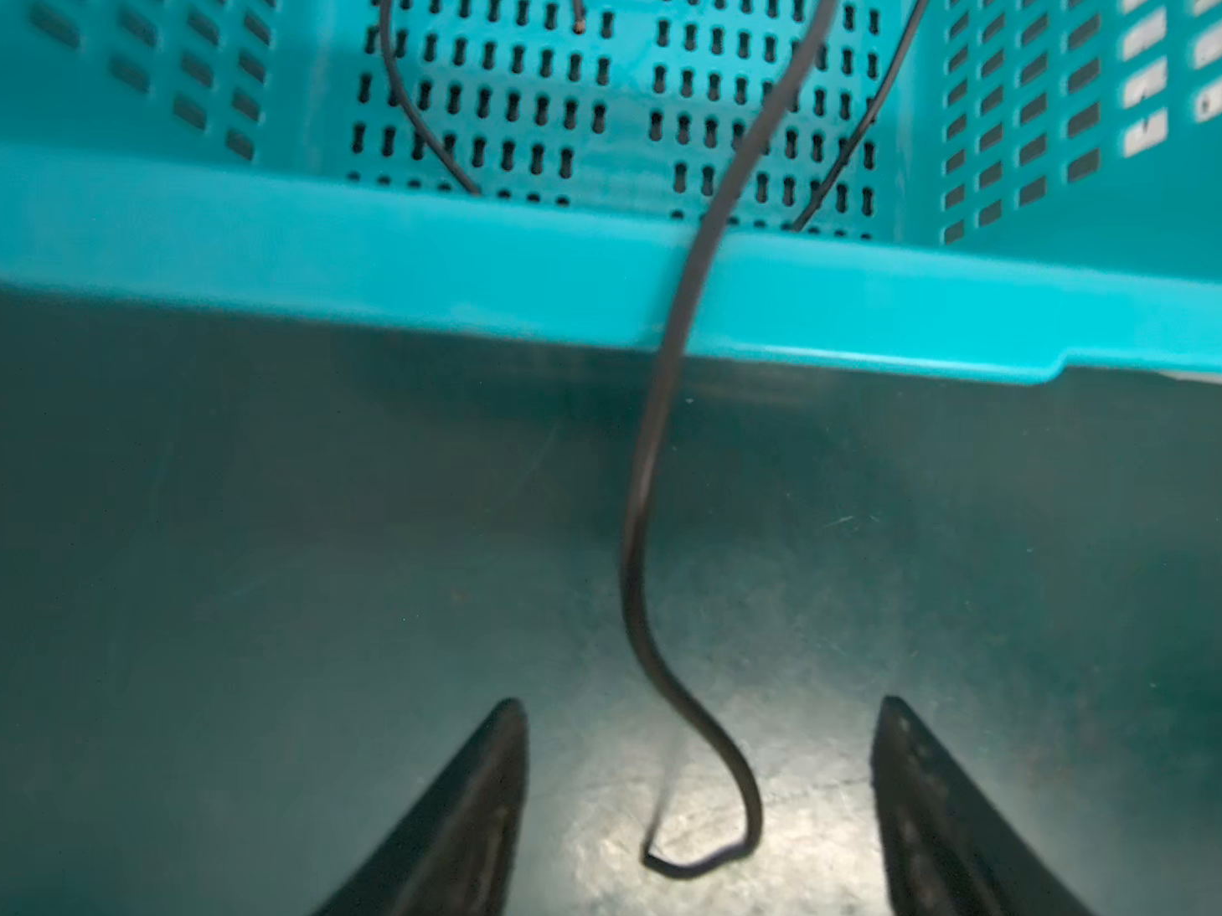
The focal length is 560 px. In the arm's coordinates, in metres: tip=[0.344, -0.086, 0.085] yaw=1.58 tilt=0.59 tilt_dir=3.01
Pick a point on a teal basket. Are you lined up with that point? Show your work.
Teal basket: pixel (1132, 182)
Going straight down, the gripper lands at: (664, 626)
Gap right in the image ~ 0.094 m
Gap up in the image ~ 0.099 m
Image right, in the arm's axes = (cos(yaw), sin(yaw)) = (cos(1.58), sin(1.58)) = (-0.009, 1.000)
Image up, in the arm's axes = (-sin(yaw), cos(yaw)) = (-1.000, -0.009)
Move = gap right * image right + gap up * image up = 0.094 * (-0.009, 1.000) + 0.099 * (-1.000, -0.009) = (-0.100, 0.093) m
Target = tip + move = (0.344, -0.086) + (-0.100, 0.093) = (0.244, 0.007) m
Length of the move = sqrt((-0.100)**2 + 0.093**2) = 0.137 m
Lined up (within 0.02 m)? 0.137 >= 0.02, so no
